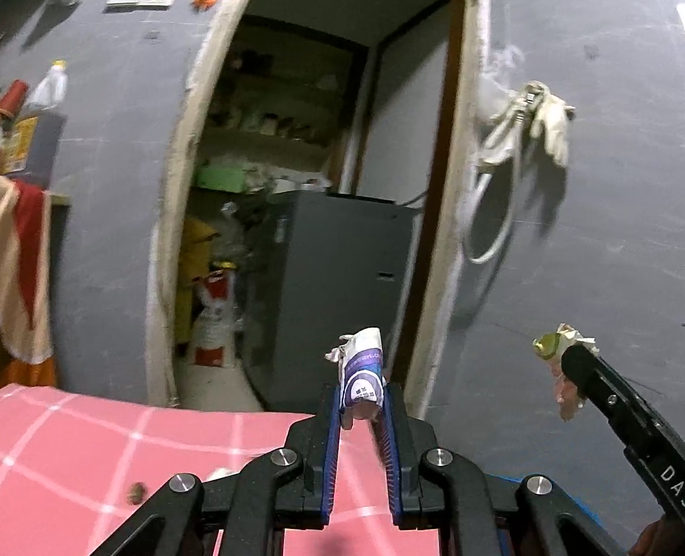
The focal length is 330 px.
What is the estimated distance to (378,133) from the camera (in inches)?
67.24

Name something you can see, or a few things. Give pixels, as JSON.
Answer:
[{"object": "purple-printed wrapper", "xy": [364, 377]}]

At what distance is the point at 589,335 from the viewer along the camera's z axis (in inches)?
22.66

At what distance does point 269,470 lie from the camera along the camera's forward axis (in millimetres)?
65

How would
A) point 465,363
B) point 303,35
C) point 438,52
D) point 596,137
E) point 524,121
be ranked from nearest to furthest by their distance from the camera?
point 596,137 → point 524,121 → point 465,363 → point 438,52 → point 303,35

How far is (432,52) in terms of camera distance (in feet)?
4.20

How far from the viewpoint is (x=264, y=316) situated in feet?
4.07

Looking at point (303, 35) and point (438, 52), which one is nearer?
point (438, 52)

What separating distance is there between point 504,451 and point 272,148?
6.190 feet

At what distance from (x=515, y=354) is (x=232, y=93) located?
1.94 m

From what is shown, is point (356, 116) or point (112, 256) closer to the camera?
point (112, 256)

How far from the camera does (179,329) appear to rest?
4.863 ft

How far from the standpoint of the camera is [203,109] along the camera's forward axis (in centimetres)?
60.7

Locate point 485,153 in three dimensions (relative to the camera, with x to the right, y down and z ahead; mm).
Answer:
(345, -313, 720)

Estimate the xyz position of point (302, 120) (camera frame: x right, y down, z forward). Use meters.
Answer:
(-0.256, -0.986, 1.891)

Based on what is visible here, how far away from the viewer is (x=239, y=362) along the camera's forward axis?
158.7cm

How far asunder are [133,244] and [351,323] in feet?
2.72

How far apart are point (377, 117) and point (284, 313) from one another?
1280 millimetres
